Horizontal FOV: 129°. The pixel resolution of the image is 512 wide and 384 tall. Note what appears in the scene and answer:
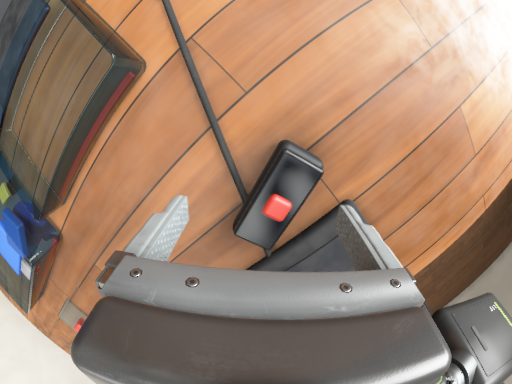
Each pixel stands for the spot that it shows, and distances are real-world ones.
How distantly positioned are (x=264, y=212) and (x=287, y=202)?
0.87 inches

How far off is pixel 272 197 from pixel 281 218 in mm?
22

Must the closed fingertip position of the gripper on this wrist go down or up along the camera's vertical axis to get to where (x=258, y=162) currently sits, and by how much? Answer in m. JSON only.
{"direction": "up", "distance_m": 0.044}

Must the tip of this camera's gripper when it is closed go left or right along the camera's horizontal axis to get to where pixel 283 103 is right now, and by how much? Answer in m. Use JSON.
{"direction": "right", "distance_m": 0.020}

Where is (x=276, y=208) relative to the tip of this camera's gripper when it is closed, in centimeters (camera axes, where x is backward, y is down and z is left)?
(-3.5, -0.1, -1.2)

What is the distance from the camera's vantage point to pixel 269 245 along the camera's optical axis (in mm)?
224

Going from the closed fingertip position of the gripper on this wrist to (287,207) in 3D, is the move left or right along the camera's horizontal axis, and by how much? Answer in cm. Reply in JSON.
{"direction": "right", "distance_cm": 2.2}

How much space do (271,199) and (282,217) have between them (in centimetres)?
2.0

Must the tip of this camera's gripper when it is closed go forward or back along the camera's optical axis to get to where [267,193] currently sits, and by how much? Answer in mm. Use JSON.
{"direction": "forward", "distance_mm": 39}

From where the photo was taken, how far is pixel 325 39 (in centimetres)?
17.4

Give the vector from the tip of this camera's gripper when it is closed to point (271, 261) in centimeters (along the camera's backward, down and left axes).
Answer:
(-9.5, 6.7, -1.3)

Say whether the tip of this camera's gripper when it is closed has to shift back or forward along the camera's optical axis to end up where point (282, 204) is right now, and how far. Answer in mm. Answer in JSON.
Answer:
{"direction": "forward", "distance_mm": 33}

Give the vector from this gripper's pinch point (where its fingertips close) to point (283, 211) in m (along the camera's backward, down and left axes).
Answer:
(-0.035, 0.002, -0.019)

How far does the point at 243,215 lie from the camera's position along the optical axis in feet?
0.703

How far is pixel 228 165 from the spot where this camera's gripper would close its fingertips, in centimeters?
7.9

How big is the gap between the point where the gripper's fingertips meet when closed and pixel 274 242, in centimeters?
7.1

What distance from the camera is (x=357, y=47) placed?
174 millimetres

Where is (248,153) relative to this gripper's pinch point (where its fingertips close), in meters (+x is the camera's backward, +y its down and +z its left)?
(-0.058, -0.053, 0.013)

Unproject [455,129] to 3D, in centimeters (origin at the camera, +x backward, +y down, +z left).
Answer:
(-19.7, -7.7, -24.6)

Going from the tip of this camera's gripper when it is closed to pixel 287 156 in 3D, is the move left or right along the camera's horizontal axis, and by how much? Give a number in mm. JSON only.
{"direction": "right", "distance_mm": 21}
